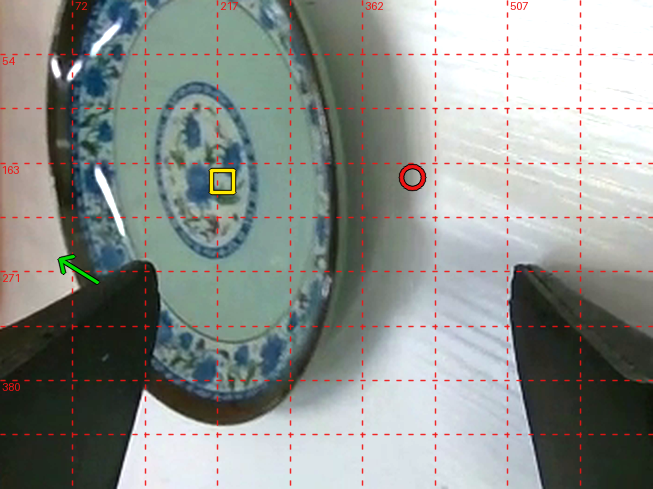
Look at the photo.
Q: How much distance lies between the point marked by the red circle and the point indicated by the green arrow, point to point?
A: 20.6 cm
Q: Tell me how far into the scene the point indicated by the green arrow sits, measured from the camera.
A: 32.1 cm
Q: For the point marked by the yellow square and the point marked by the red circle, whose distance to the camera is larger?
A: The point marked by the yellow square
